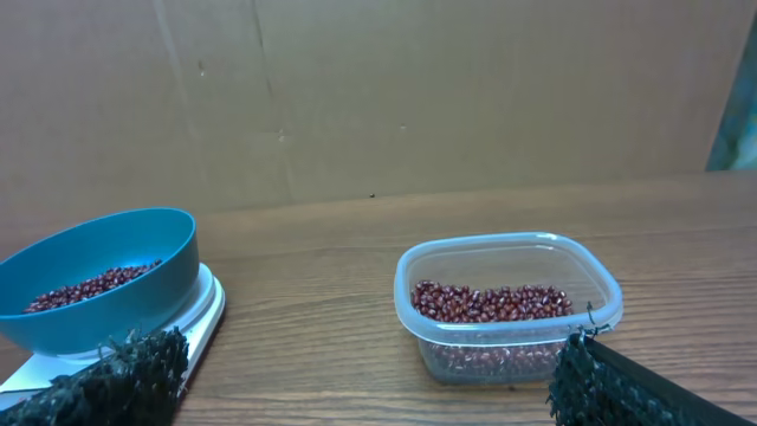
How far do I need to slide sideways to line up with the scale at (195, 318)? Use centimetres. No need to be exact.
Estimate: 17cm left.
How far does the TCP still need to travel forward to reach the level of the scale? Use centimetres. No need to be exact.
Roughly 21cm ahead of the tips.
Tool tip moves 50cm along its heading. Still short of the blue bowl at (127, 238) afterwards?
No.
Which way is the blue bowl from the fingertips, left or right, and how far? Use centimetres. No need to be exact.
27cm left, approximately.
